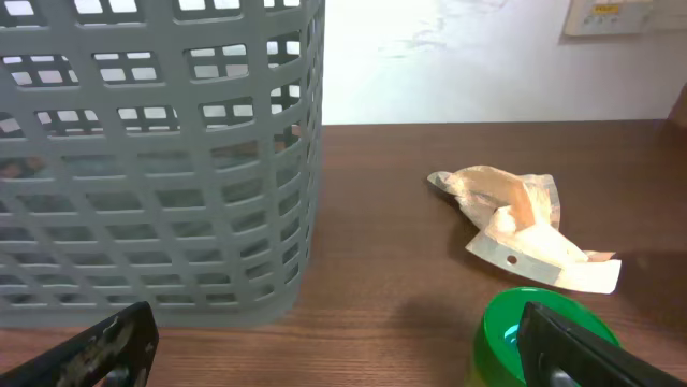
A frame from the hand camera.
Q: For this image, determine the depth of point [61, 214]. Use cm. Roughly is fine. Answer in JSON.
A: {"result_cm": 19}
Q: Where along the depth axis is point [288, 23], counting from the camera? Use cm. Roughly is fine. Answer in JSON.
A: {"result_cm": 15}
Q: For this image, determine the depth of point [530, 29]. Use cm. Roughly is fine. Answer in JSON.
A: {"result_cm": 51}
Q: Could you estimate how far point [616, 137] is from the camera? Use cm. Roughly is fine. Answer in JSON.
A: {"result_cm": 55}
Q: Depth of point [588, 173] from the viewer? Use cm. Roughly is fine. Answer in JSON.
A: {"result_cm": 46}
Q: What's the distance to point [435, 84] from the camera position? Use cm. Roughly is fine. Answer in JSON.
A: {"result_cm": 57}
